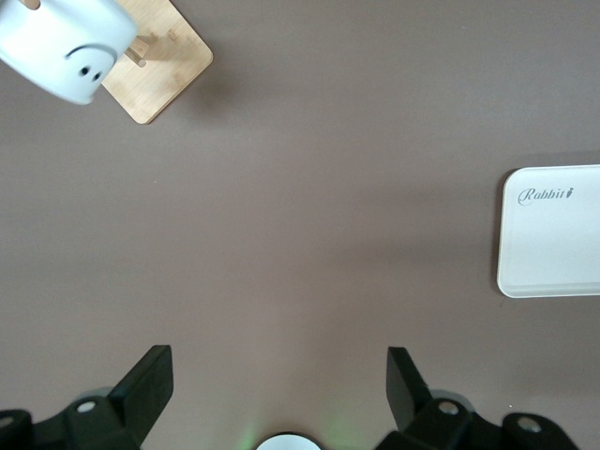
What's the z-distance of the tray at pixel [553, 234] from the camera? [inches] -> I'd estimate 23.6 in.
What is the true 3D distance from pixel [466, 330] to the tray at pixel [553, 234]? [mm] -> Roughly 216 mm in a straight line.
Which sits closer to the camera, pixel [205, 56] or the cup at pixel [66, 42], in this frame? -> The cup at pixel [66, 42] is the nearer one.
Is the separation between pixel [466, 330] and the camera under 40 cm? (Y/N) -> N
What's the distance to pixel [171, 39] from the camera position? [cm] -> Maybe 54.0 cm.
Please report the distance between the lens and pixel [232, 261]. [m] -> Looks like 0.621 m.
